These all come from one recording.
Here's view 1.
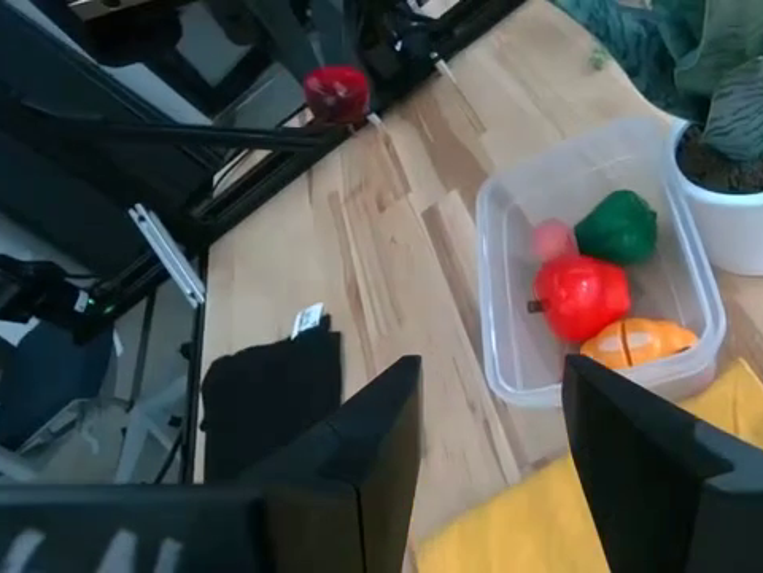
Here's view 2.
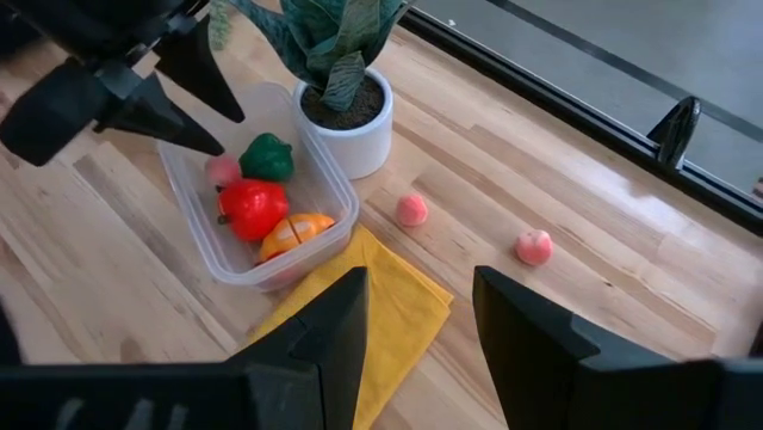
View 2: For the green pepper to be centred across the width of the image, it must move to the right.
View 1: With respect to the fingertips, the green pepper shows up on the right side of the frame.
